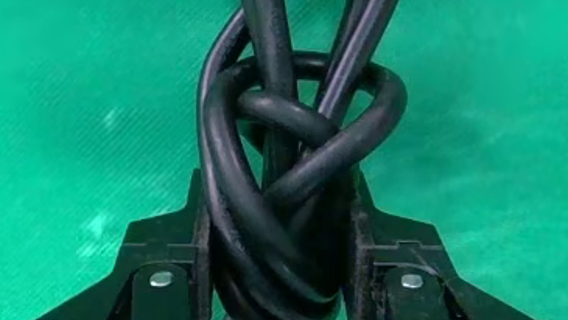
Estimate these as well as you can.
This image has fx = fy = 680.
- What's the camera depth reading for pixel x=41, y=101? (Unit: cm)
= 18.9
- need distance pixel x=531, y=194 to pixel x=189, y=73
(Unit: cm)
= 10.2
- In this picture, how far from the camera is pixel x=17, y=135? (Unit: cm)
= 19.1
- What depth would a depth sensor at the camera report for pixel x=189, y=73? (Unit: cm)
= 18.8
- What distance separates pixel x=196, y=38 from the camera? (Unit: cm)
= 18.6
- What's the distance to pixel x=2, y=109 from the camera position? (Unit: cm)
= 19.0
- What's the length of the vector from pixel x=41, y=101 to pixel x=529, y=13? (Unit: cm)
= 13.6
